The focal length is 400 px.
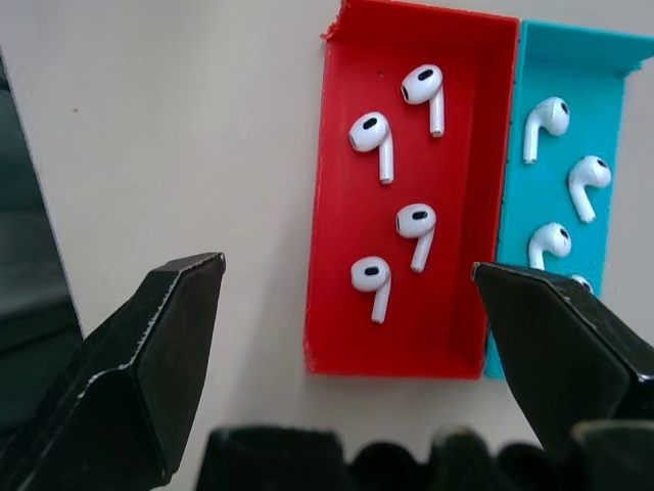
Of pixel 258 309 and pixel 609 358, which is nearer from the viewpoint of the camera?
pixel 609 358

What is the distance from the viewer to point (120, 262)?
0.179 m

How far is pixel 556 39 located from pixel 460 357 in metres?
0.143

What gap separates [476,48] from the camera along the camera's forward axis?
0.589 ft

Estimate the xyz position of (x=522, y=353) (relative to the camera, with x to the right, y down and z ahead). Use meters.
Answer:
(0.041, 0.023, 0.082)

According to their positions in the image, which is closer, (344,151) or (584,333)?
(584,333)

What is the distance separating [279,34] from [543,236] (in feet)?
0.502

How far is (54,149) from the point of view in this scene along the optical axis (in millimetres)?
174

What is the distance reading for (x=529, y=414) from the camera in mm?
80

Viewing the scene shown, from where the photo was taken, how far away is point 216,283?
0.322 feet

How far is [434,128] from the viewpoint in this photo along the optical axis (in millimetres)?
182

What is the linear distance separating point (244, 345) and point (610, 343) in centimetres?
15.0

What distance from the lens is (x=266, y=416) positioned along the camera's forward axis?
187mm

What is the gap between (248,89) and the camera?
0.181m

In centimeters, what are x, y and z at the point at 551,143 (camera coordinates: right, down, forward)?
(10.9, -4.7, 19.1)

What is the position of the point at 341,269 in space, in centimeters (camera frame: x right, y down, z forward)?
(0.9, 1.2, 18.6)

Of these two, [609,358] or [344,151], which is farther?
[344,151]

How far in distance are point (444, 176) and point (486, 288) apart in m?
0.101

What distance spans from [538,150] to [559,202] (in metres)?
0.027

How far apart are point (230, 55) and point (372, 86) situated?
65mm

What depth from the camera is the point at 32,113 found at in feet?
0.568
